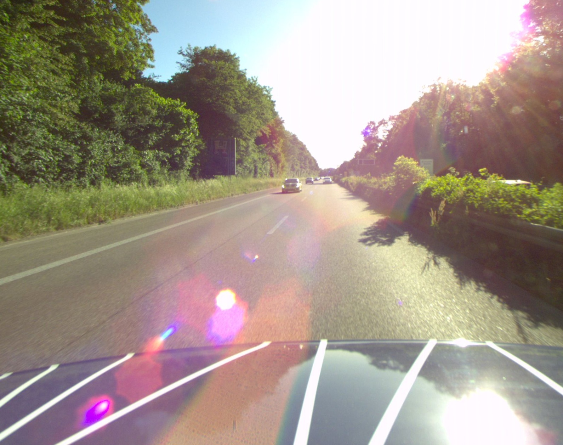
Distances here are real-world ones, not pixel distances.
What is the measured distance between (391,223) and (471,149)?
36854 millimetres

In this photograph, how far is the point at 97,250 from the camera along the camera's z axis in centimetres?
875

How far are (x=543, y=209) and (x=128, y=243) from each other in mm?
9671

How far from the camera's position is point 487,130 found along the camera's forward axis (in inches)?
1612

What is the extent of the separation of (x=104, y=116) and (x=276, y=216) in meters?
11.6

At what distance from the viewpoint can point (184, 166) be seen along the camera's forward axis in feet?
94.7

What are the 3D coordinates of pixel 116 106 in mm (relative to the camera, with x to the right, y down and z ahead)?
(-9443, -6847, 19587)

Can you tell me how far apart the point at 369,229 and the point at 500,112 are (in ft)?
99.3

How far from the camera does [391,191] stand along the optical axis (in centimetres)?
1463

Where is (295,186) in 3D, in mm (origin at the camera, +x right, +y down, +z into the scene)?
(1631, -3703, 32212)

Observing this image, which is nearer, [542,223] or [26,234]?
[542,223]

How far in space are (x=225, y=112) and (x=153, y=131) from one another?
14.3 meters

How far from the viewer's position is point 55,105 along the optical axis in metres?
15.4

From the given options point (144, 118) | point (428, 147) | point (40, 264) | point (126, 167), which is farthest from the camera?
point (428, 147)

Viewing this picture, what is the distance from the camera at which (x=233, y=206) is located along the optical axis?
19.8 m

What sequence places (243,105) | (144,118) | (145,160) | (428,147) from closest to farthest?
(145,160) → (144,118) → (243,105) → (428,147)

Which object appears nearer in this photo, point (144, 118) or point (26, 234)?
point (26, 234)

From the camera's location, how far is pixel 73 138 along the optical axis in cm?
1642

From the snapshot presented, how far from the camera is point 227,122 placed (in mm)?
41557

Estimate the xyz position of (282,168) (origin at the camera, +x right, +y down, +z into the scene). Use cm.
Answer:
(65, -1335, 7825)

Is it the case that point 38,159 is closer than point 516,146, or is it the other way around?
point 38,159

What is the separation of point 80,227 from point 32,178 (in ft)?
15.8

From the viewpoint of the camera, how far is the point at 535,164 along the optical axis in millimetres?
26591
